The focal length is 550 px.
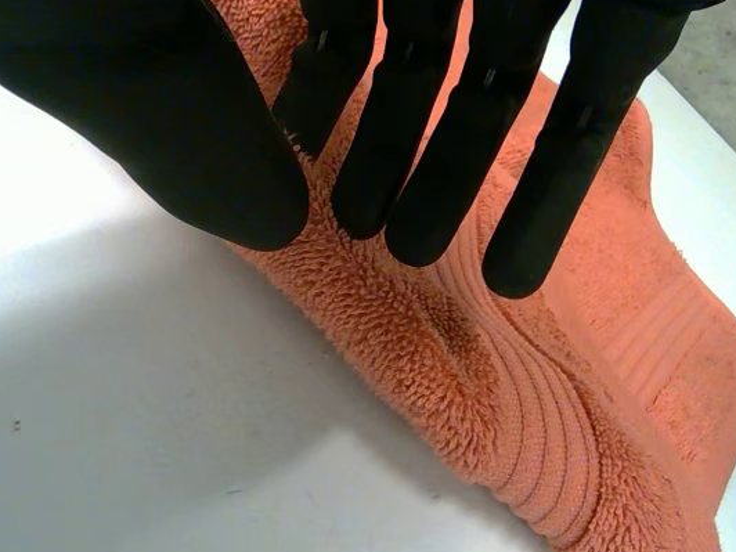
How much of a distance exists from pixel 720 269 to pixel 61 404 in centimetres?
37.6

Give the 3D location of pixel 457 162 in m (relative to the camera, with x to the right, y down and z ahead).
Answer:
(0.021, -0.026, 0.128)

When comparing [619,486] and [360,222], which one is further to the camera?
[619,486]

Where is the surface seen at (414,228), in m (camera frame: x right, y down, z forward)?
(0.011, -0.011, 0.127)

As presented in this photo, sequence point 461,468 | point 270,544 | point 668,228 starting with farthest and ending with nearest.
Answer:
point 668,228
point 461,468
point 270,544

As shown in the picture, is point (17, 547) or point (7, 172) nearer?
point (17, 547)

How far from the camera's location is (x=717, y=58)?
54.6 cm

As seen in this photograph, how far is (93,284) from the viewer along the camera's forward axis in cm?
13.4

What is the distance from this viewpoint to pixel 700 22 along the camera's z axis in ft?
1.787

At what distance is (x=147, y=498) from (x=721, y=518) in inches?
8.46

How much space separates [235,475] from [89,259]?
66mm

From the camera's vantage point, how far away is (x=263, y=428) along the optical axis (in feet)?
0.450

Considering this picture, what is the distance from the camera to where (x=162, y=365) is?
0.132 metres

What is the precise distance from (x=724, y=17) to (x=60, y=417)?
25.49 inches

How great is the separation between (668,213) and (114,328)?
0.345 meters

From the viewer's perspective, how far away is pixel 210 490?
4.81 inches

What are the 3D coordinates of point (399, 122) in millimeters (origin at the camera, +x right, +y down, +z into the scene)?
(7, -36, 130)

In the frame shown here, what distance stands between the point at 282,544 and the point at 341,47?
0.116 m

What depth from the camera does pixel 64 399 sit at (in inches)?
4.57

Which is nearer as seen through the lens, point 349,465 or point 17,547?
point 17,547

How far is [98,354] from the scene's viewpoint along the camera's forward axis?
12.5cm

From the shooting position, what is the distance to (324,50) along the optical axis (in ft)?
0.417

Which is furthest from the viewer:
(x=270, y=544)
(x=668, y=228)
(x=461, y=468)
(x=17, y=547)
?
(x=668, y=228)
